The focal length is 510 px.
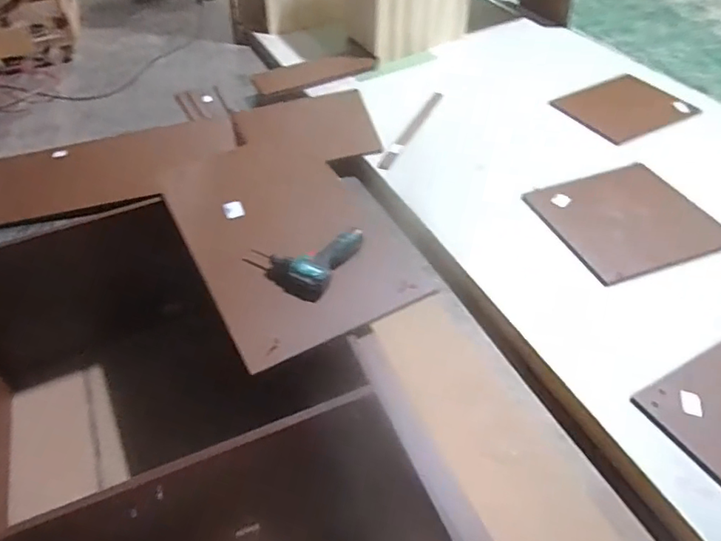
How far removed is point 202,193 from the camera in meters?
1.423

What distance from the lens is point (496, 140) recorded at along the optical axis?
2.333m

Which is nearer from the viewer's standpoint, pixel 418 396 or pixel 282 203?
pixel 282 203

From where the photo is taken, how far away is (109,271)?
1483 millimetres

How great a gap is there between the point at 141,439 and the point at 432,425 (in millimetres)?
948

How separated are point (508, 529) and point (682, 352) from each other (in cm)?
72.0

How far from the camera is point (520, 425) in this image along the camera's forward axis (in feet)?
5.348

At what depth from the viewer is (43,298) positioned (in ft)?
4.761

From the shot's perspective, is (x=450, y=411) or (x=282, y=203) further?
(x=450, y=411)

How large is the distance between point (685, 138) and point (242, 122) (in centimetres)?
188.3

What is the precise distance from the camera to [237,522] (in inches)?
53.27

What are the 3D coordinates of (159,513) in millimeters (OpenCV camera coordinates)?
(-522, 629, 1286)

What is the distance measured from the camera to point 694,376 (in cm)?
152.2

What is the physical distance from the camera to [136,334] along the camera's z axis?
4.965 feet

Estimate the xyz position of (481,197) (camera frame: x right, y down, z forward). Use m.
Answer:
(0.469, -0.294, 2.111)

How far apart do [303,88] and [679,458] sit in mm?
2221

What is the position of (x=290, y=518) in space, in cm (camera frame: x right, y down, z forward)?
(-19.4, 67.5, 140.0)

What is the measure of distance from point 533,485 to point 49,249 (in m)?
1.567

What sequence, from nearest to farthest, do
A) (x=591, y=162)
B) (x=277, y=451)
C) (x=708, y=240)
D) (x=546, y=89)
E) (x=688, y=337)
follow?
(x=277, y=451) < (x=688, y=337) < (x=708, y=240) < (x=591, y=162) < (x=546, y=89)

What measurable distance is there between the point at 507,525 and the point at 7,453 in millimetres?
1500

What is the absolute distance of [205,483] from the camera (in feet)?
4.408

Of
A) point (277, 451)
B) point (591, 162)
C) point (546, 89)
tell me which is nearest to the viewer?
point (277, 451)

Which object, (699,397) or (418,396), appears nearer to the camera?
(699,397)
